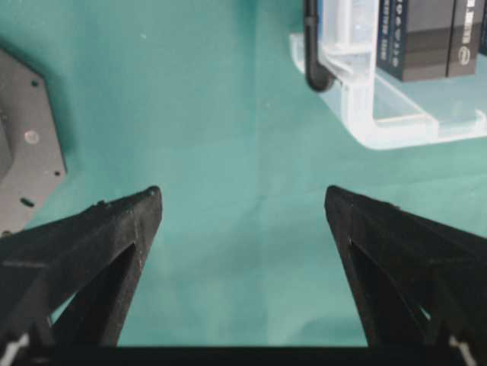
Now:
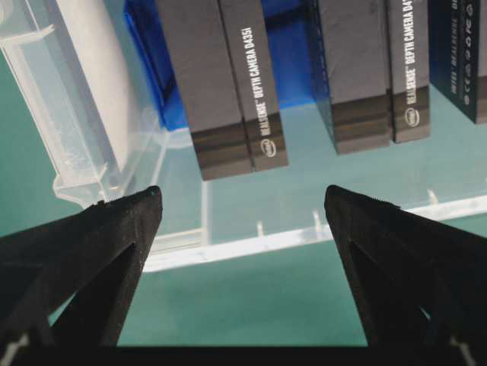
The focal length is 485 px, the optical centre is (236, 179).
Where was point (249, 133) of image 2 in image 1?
[453, 39]
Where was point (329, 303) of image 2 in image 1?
hidden
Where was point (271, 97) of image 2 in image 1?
[479, 7]
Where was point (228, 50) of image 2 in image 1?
out of view
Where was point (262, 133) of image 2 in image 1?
[463, 41]
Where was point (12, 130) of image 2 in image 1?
[157, 43]
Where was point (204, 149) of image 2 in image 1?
[413, 50]
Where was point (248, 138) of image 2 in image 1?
[451, 44]
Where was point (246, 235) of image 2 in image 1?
[467, 119]
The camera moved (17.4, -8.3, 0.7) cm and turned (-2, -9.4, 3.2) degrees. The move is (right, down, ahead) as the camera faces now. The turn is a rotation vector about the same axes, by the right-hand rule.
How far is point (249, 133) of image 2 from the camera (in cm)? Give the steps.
In image 1: (453, 39)
Lens distortion: small
With the camera's turn undone = (453, 39) rotated by (2, 9.4, -3.2) degrees = (551, -9)
Disparity in x = 551 − 249 = 302 px
Pixels from centre = 551 − 236 = 315 px
Depth = (focal length × move right − pixels from centre × move ahead) ÷ disparity = (485 × 17.4 − 315 × 0.7) ÷ 302 = (8439 − 220.5) ÷ 302 = 8218.5 ÷ 302 = 27.2 cm
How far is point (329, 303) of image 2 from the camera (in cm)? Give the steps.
In image 1: hidden, so can't triangulate
Estimated depth ≈ 48.8 cm
